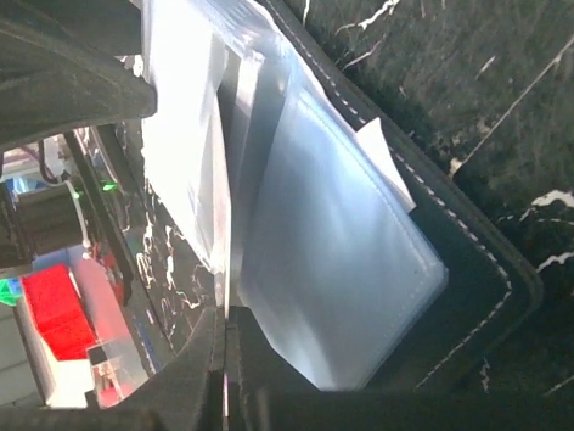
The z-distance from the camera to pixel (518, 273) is 3.5 in.
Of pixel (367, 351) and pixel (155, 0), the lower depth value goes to pixel (367, 351).
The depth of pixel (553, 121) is 3.3 in.
